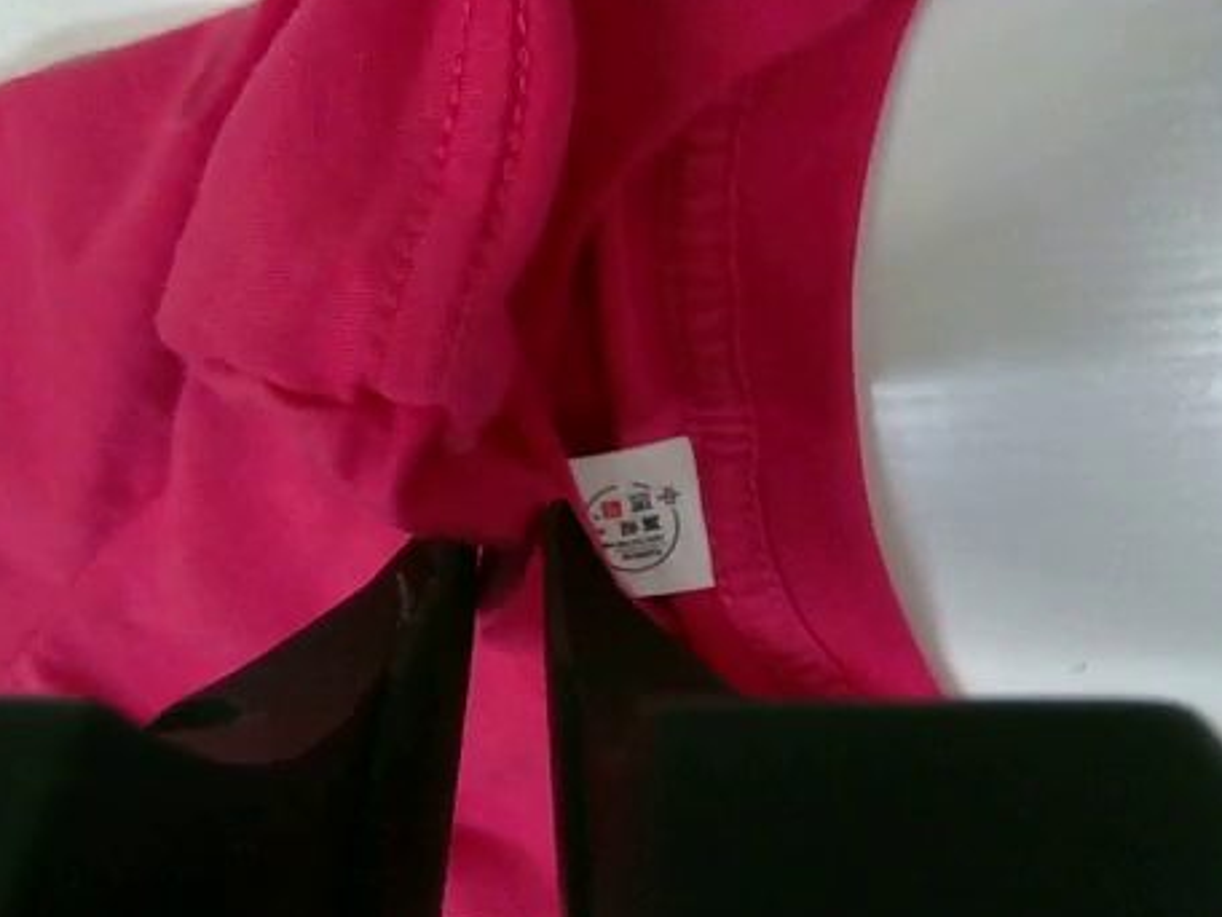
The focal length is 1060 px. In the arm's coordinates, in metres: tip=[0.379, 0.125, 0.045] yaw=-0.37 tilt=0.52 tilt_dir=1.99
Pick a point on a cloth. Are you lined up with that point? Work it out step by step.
Cloth: pixel (76, 379)
Spot straight below the gripper: (507, 521)
Gap right in the image ≈ -0.090 m
Gap up in the image ≈ -0.001 m
Image right, in the arm's axes = (cos(yaw), sin(yaw)) = (cos(-0.37), sin(-0.37)) = (0.932, -0.362)
Image up, in the arm's axes = (-sin(yaw), cos(yaw)) = (0.362, 0.932)
Move = gap right × image right + gap up × image up = -0.090 × (0.932, -0.362) + (-0.001) × (0.362, 0.932) = (-0.084, 0.032) m
New position = tip + move = (0.379, 0.125) + (-0.084, 0.032) = (0.295, 0.157) m
Length of the move = √((-0.084)² + 0.032²) = 0.090 m
Lined up (within 0.02 m)? 0.090 ≥ 0.02, so no
